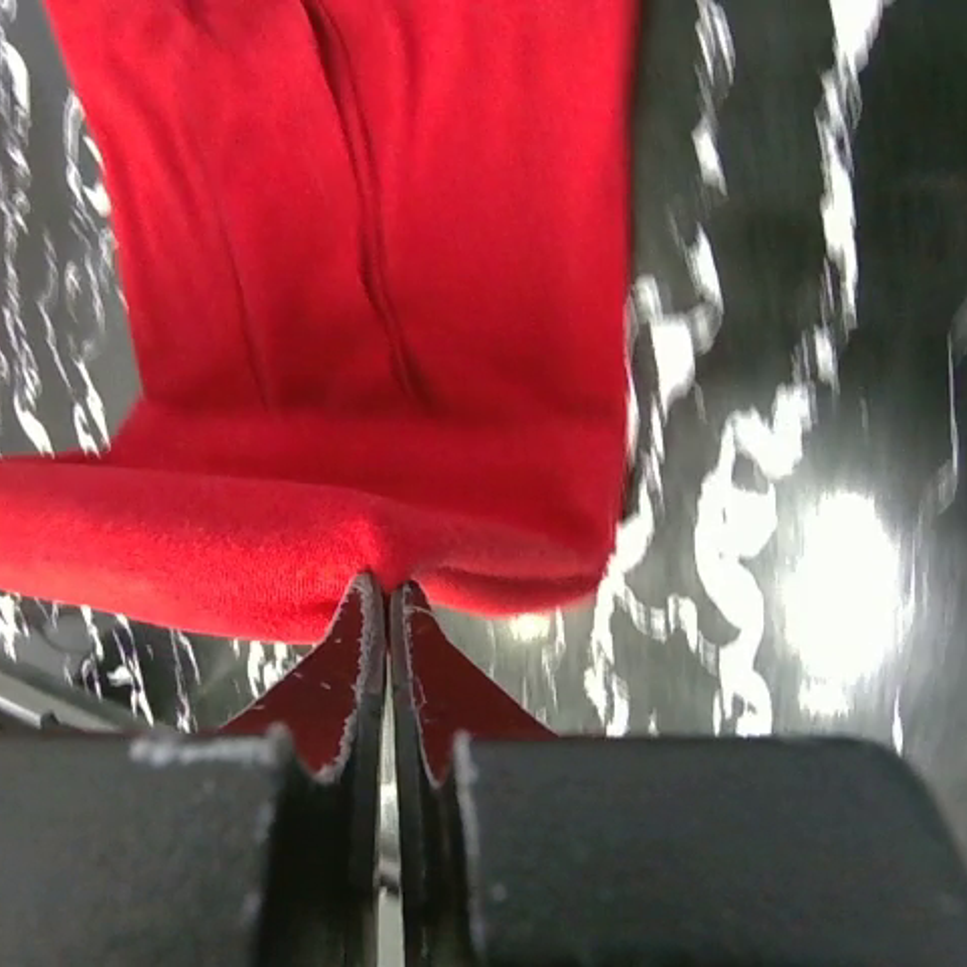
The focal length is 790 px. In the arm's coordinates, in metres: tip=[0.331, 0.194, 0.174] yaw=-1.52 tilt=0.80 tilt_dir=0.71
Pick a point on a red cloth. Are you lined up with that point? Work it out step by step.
Red cloth: at (369, 192)
Spot straight below the gripper: (630, 445)
Offset right in the picture ≈ -0.101 m
Offset up in the picture ≈ 0.089 m
Picture right, in the arm's axes = (cos(yaw), sin(yaw)) = (cos(-1.52), sin(-1.52)) = (0.051, -0.999)
Picture up, in the arm's axes = (-sin(yaw), cos(yaw)) = (0.999, 0.051)
Move = offset right · picture right + offset up · picture up = -0.101 · (0.051, -0.999) + 0.089 · (0.999, 0.051) = (0.084, 0.105) m
Goal = tip + move = (0.331, 0.194) + (0.084, 0.105) = (0.415, 0.299) m
Distance to move = √(0.084² + 0.105²) = 0.134 m
Lined up (within 0.02 m)? 0.134 ≥ 0.02, so no
